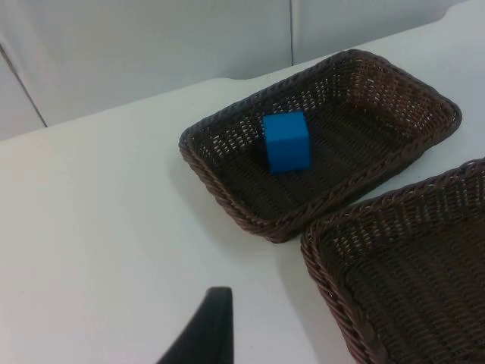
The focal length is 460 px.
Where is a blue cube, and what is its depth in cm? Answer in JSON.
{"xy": [285, 129], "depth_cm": 53.5}
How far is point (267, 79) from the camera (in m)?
0.710
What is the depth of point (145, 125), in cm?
67.2
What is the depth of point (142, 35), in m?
0.639
